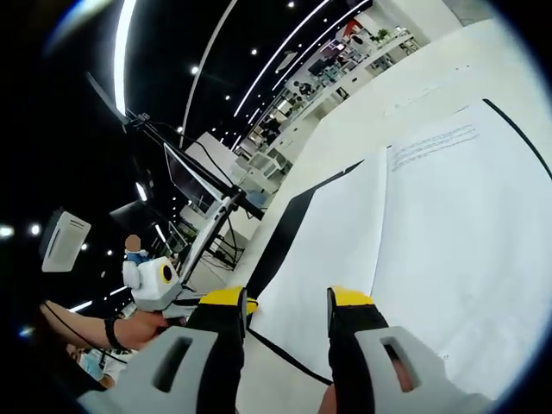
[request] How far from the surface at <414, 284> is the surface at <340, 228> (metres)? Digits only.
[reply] 0.134
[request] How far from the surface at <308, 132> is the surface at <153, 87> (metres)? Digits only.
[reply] 2.617
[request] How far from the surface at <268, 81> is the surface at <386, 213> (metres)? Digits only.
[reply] 6.166
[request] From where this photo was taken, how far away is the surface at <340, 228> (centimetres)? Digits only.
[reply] 22.9
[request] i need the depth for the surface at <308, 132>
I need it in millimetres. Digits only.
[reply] 2393
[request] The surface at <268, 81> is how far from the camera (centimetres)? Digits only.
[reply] 471.4
